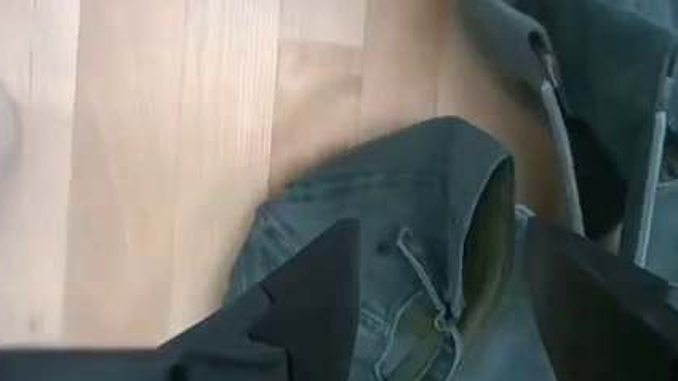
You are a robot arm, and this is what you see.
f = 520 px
- Which side of the hat @ (616, 18) is its near side to the gripper, right or left, as the camera sees it?
- Left
- From which side should air be blown at the hat @ (616, 18) to move it toward the photo's middle, right or left?
- Right
